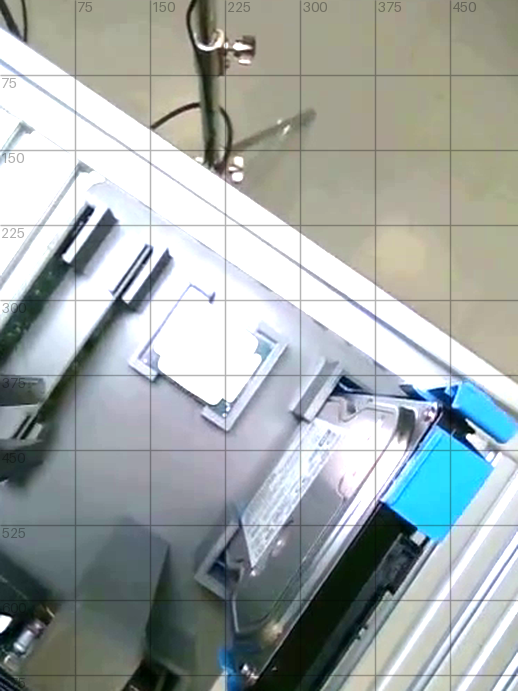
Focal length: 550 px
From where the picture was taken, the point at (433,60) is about 49.0 in away.
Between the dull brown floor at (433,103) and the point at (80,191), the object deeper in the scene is the dull brown floor at (433,103).
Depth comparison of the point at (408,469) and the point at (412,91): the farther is the point at (412,91).
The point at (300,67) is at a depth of 47.7 in.
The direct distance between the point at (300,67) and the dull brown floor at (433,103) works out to 11.7 in.
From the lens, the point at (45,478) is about 11.3 in away.
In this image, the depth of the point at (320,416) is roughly 10.2 in.
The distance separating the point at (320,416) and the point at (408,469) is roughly 4.3 in.
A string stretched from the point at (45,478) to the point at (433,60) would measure 50.4 in.
